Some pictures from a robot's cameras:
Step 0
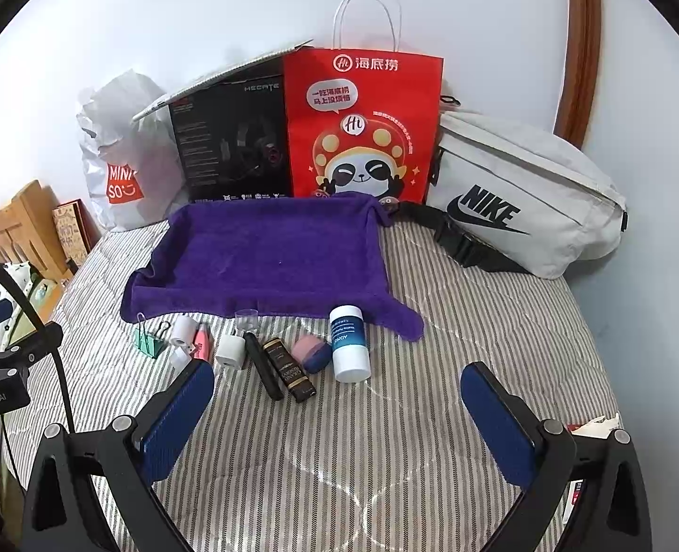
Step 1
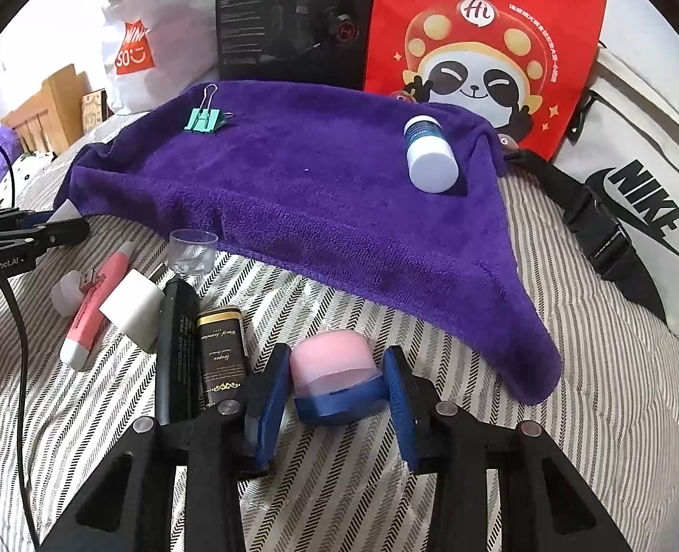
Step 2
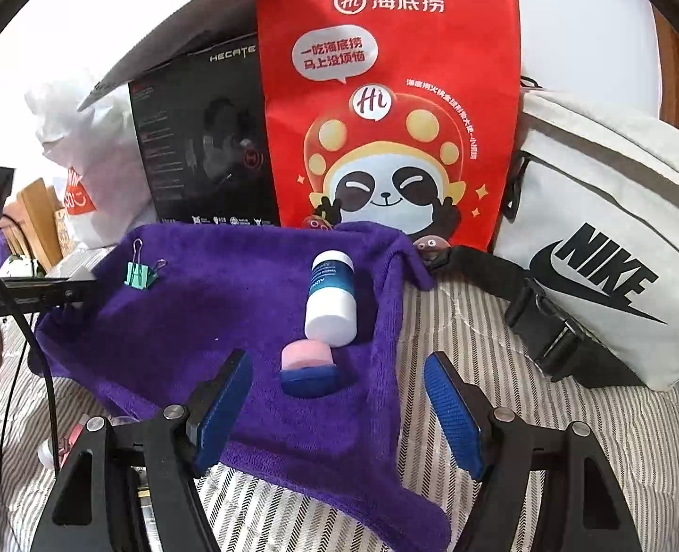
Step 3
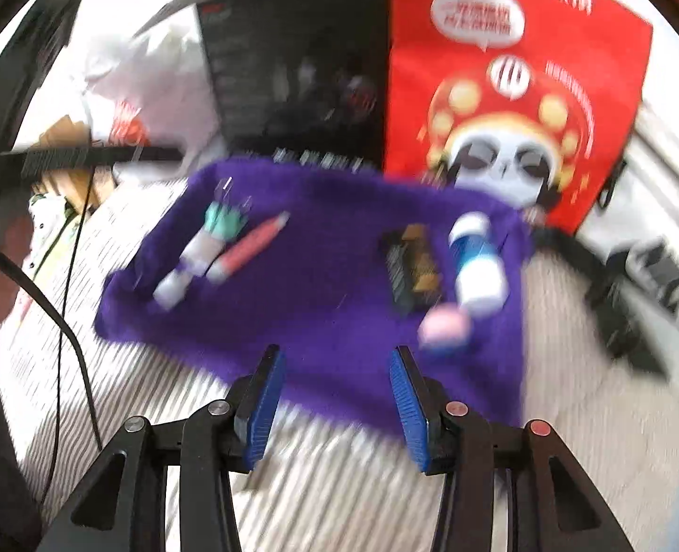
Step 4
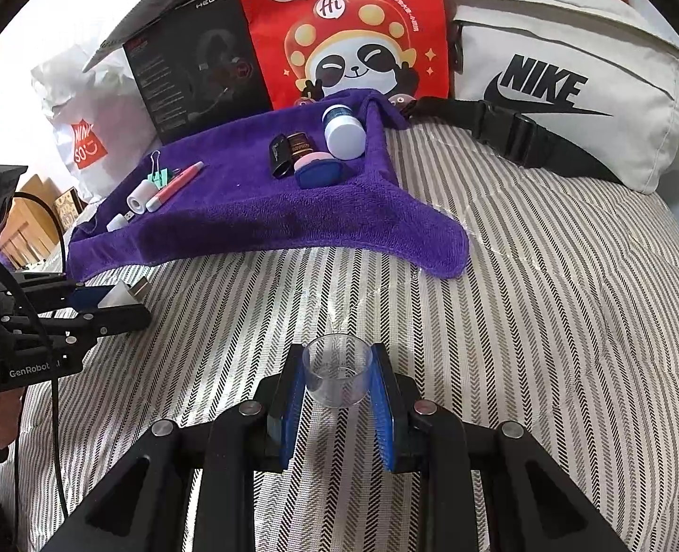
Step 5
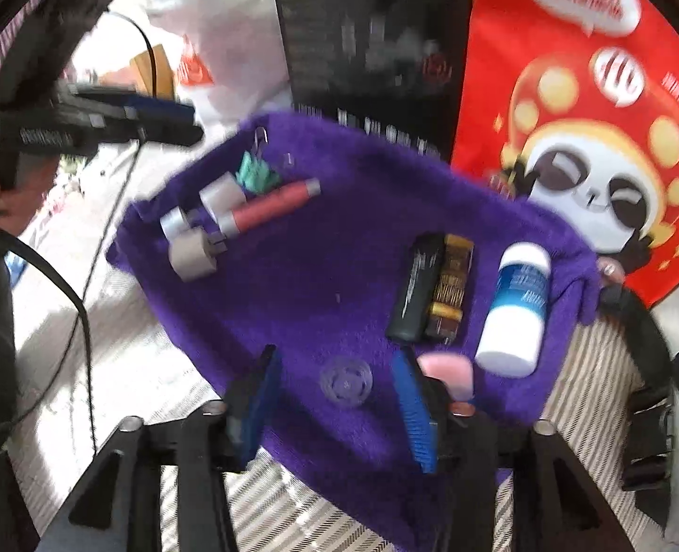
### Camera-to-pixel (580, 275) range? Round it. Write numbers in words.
fourteen centimetres

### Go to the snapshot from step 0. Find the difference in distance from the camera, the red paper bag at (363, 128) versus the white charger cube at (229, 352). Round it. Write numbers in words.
twelve centimetres

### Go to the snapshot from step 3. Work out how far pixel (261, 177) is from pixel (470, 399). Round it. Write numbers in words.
twenty-eight centimetres

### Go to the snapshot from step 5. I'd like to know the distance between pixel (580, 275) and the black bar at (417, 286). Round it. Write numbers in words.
eleven centimetres

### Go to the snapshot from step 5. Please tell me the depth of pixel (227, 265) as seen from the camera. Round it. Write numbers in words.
twenty-one centimetres

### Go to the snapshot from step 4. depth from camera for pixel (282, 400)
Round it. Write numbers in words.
eight centimetres

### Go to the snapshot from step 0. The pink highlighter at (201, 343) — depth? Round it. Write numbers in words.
thirty centimetres

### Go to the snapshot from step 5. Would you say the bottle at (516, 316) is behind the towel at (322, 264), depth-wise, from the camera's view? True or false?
false

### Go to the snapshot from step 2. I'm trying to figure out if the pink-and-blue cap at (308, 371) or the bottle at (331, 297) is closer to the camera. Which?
the pink-and-blue cap

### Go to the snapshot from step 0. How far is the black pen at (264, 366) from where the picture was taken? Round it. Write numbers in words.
twenty-seven centimetres

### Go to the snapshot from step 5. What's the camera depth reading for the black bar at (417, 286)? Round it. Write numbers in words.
seventeen centimetres

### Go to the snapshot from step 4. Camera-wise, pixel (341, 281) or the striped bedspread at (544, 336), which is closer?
the striped bedspread at (544, 336)

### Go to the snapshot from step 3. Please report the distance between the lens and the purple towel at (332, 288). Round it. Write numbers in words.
twenty-three centimetres

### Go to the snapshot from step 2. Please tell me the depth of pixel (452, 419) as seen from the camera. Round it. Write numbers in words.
eight centimetres

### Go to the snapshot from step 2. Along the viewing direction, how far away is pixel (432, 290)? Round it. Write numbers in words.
twenty-six centimetres

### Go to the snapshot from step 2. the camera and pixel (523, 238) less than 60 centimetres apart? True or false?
true

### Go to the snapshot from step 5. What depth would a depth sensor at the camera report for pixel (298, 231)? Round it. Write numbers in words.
twenty-two centimetres

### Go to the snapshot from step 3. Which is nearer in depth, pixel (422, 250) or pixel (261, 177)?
pixel (422, 250)

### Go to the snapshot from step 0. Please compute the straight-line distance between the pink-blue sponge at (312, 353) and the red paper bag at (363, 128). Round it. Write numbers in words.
thirty-three centimetres

